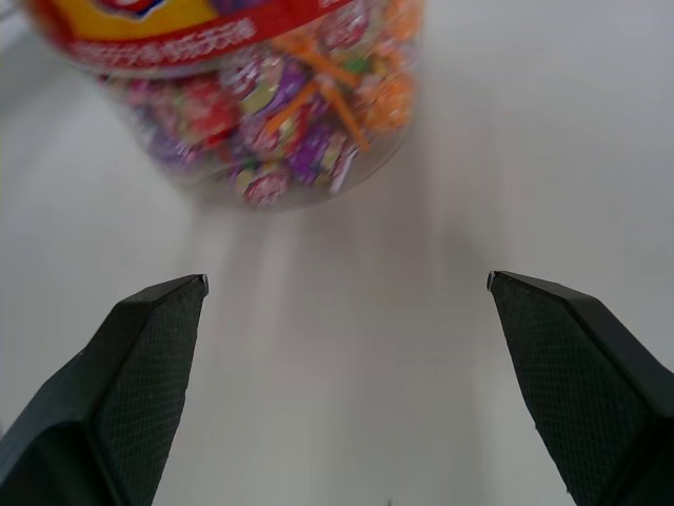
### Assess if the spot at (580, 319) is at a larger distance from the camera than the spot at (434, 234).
No.

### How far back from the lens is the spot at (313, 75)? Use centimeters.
13.1 cm.

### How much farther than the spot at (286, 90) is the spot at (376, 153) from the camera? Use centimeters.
4.3 cm.

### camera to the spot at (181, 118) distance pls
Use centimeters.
13.3 cm.

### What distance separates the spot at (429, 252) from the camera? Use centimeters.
16.4 cm.

